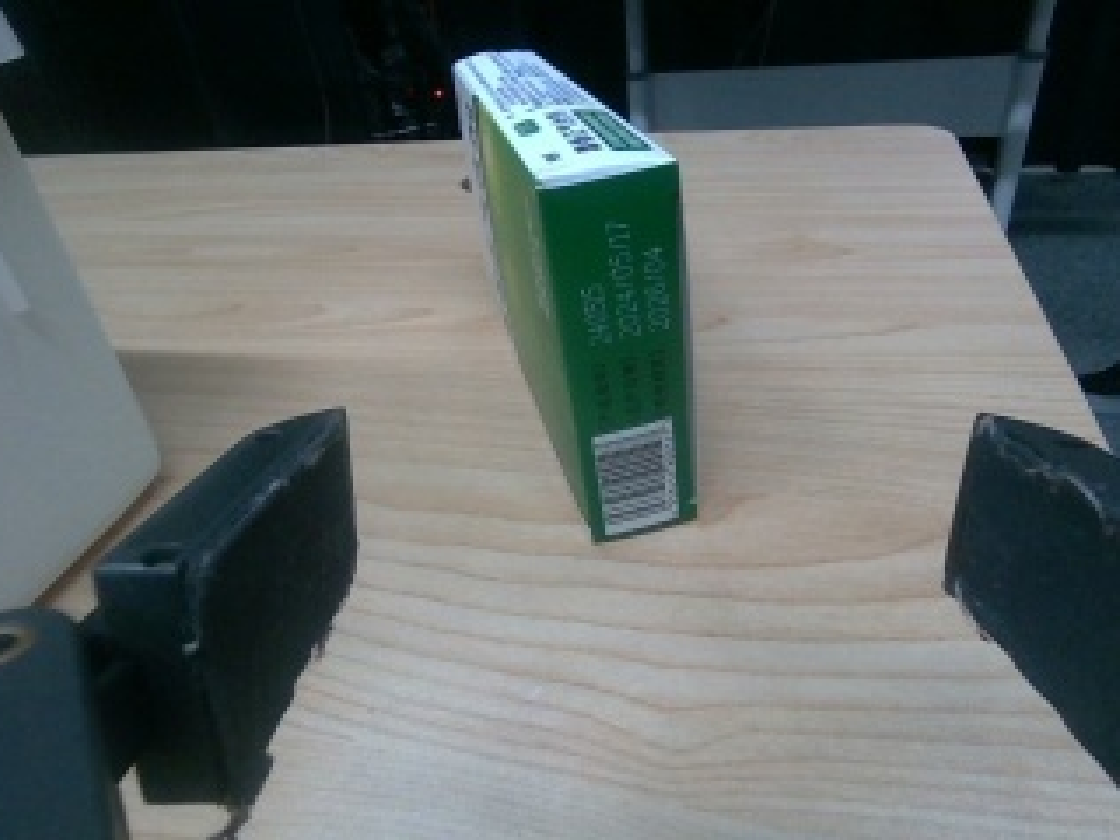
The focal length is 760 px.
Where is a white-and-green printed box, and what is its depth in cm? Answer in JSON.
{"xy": [575, 180], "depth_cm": 13.9}
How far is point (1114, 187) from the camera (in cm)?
173.4
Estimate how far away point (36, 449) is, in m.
0.185
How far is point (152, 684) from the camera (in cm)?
6.3
